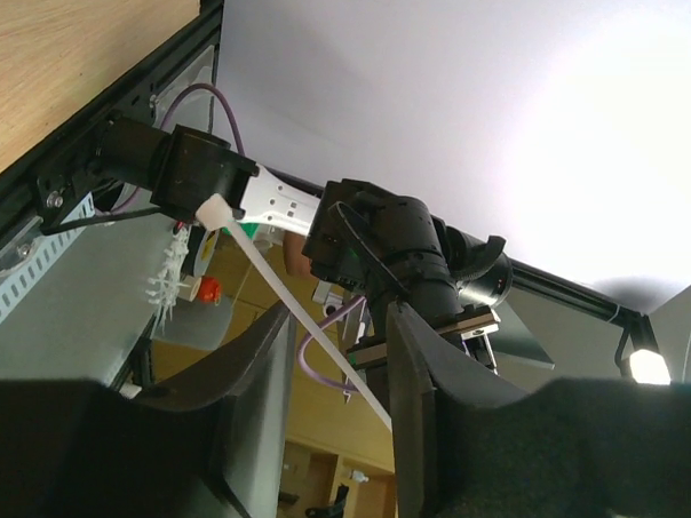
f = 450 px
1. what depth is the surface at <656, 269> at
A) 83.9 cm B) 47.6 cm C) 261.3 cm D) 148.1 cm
A) 83.9 cm
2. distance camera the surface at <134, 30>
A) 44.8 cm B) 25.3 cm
A) 44.8 cm
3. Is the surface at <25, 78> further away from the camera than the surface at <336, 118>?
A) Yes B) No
B) No
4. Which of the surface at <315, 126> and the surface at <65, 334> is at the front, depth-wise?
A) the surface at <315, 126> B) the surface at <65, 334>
B) the surface at <65, 334>
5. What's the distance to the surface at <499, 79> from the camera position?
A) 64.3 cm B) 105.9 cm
A) 64.3 cm
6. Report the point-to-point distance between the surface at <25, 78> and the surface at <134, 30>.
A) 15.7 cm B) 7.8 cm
A) 15.7 cm
